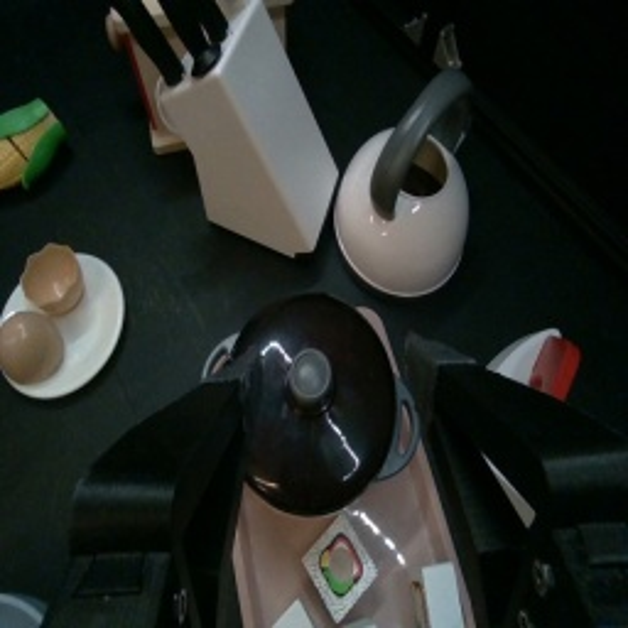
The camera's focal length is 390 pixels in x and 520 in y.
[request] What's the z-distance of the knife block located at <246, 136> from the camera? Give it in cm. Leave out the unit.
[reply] 31.7
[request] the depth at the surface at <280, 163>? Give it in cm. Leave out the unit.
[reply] 34.9
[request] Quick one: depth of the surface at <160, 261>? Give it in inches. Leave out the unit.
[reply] 15.5
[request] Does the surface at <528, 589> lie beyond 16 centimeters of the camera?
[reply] No
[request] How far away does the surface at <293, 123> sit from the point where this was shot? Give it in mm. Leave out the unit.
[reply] 362
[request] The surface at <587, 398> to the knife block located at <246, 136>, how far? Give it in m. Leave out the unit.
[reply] 0.378
